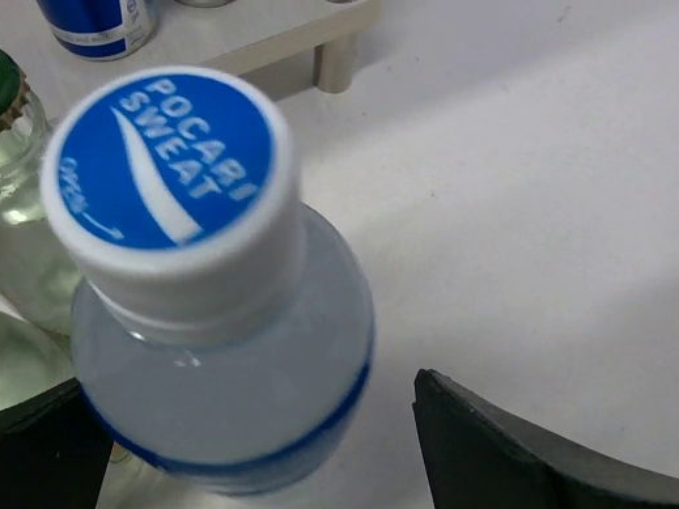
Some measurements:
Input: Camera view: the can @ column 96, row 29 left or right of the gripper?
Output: left
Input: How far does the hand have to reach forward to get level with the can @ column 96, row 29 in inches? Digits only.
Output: 6.6
